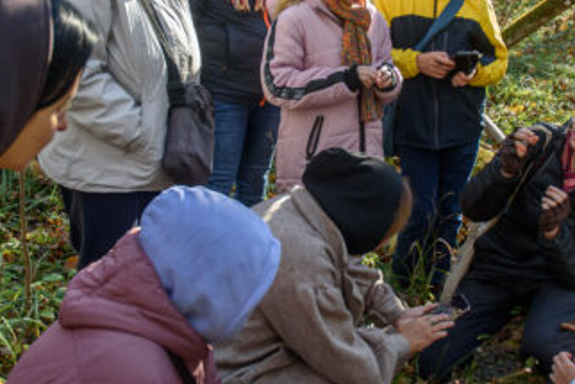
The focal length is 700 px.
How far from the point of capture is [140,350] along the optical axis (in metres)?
1.64

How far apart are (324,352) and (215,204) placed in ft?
3.25

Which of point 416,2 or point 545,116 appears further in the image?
point 545,116

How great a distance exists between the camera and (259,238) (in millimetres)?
1763

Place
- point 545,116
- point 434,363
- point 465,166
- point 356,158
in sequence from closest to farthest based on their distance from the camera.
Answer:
point 356,158, point 434,363, point 465,166, point 545,116

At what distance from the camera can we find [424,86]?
3843mm

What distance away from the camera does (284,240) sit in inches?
97.2

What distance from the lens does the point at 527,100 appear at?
718cm

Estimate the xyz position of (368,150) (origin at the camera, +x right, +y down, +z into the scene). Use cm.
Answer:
(42, -21, 363)

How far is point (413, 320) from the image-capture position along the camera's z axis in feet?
9.59

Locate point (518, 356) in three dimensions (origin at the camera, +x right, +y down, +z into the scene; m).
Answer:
(1.15, 0.81, 3.46)

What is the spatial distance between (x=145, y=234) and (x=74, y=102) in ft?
4.02

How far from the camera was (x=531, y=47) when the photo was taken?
30.8 ft

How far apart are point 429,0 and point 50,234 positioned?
9.24ft

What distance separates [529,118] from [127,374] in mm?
5904

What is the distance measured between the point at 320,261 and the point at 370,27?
1.65 metres

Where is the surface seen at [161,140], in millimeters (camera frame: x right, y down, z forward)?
(-522, -216, 2949)

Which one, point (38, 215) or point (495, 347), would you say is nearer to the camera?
point (495, 347)

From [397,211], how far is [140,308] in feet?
3.91

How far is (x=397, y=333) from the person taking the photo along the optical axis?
291 cm

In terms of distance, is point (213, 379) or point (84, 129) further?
point (84, 129)

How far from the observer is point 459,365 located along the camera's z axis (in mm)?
3404

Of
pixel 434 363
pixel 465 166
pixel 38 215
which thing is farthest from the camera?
pixel 38 215
